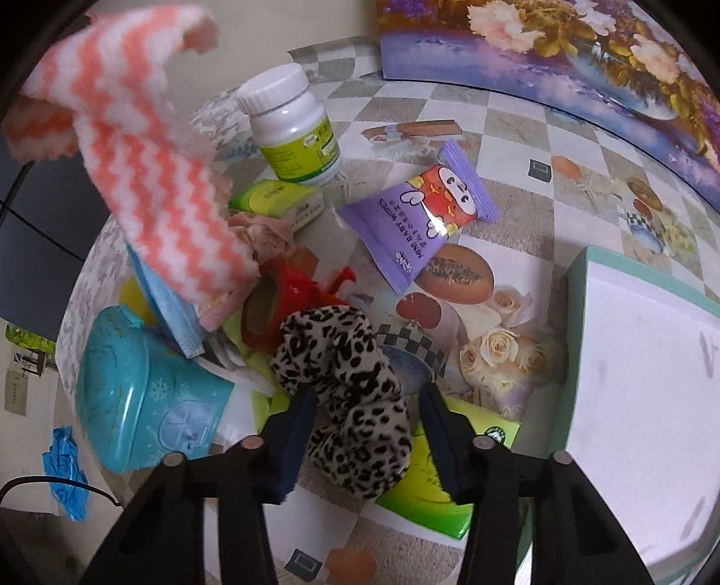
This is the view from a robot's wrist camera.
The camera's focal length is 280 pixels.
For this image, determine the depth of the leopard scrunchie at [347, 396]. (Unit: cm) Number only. 11.1
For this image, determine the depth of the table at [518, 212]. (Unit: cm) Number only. 16.5
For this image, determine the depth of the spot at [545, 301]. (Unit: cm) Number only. 14.3
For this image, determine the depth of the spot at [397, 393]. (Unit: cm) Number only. 11.1
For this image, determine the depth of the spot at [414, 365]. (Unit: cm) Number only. 14.9
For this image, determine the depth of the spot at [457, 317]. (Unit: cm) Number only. 15.3
